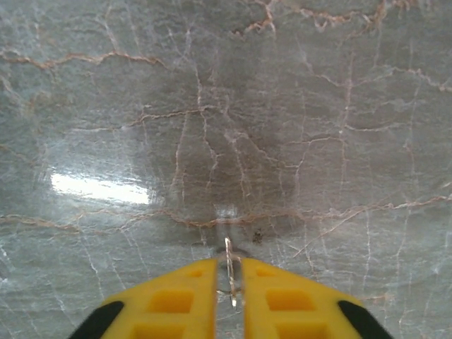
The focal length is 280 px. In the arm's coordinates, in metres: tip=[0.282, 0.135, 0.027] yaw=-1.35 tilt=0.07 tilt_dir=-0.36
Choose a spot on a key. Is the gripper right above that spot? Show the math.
Key: at (228, 263)
Going straight down, the gripper lands at: (228, 246)
Offset right in the image ≈ -0.001 m
Offset up in the image ≈ -0.008 m
Image right, in the arm's axes = (cos(yaw), sin(yaw)) = (cos(-1.35), sin(-1.35)) = (0.219, -0.976)
Image up, in the arm's axes = (-sin(yaw), cos(yaw)) = (0.976, 0.219)
Move = offset right × image right + offset up × image up = -0.001 × (0.219, -0.976) + (-0.008) × (0.976, 0.219) = (-0.008, -0.001) m
Goal = tip + move = (0.282, 0.135) + (-0.008, -0.001) = (0.274, 0.134) m
Length of the move = √((-0.008)² + (-0.001)²) = 0.008 m
Lined up (within 0.02 m)? 0.008 < 0.02, so yes
